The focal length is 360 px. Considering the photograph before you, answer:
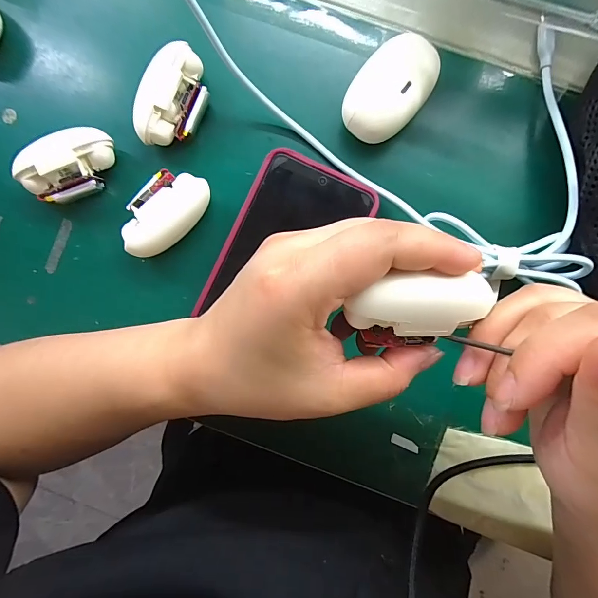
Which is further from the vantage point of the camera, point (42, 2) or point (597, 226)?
point (42, 2)

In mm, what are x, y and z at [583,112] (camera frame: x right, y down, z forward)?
(176, -115, 223)

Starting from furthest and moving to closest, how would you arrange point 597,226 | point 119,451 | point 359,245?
1. point 119,451
2. point 597,226
3. point 359,245

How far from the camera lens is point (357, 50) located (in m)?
0.247

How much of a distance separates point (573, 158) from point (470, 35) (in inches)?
4.34

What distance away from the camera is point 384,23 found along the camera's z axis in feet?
0.799

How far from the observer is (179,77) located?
0.743 ft

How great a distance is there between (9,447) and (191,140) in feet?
0.699

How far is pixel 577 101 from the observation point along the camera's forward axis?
22.9 cm

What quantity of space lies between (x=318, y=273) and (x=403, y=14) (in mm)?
228

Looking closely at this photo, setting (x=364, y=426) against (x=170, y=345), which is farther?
(x=364, y=426)

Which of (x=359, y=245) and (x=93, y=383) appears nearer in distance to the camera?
(x=359, y=245)

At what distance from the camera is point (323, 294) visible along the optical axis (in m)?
0.124

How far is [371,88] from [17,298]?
0.277m

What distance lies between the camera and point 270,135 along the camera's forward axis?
248 mm

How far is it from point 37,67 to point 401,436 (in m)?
0.363

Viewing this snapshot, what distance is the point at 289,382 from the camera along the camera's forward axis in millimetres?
140

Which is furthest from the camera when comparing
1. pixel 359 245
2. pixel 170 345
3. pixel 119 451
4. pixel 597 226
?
pixel 119 451

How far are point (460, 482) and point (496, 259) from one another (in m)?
0.152

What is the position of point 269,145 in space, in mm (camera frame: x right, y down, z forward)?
(-21, -106, 249)

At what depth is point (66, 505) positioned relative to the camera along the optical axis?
3.264 ft

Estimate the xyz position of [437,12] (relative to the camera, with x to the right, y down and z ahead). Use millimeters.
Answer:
(93, -193, 243)

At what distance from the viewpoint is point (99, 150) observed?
0.233 metres
